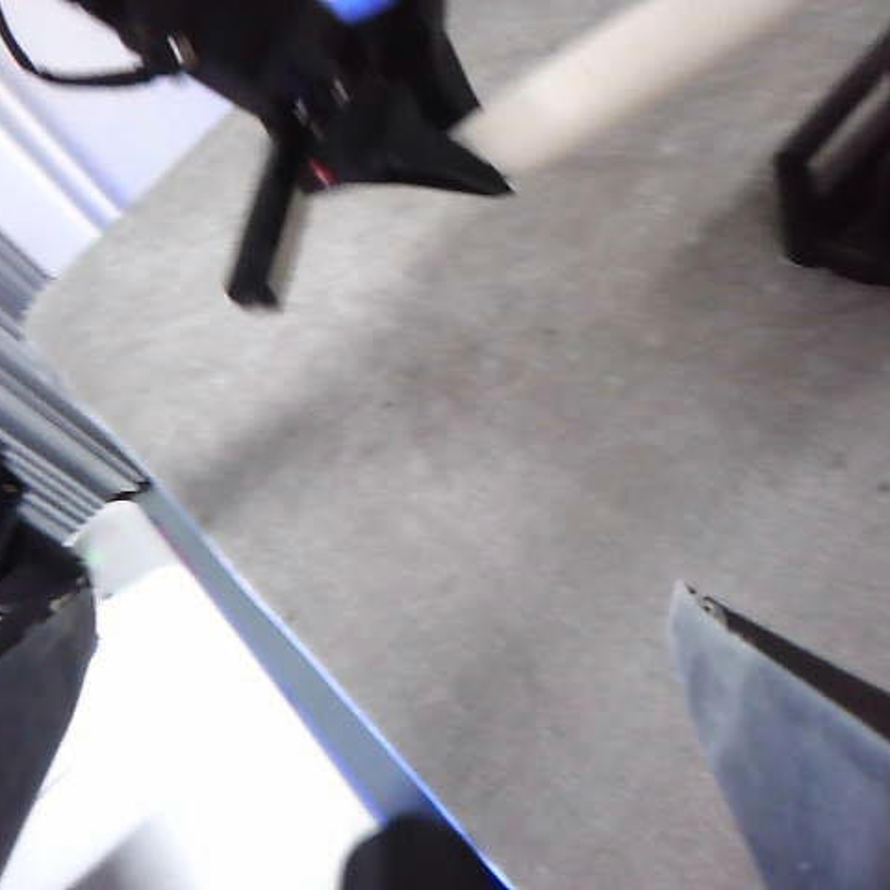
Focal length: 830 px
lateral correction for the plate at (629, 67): Right: 3.6 in.
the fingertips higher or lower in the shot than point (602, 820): Higher.
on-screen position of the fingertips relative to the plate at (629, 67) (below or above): Below.
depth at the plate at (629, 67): 13.3 in.
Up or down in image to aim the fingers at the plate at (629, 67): Up.
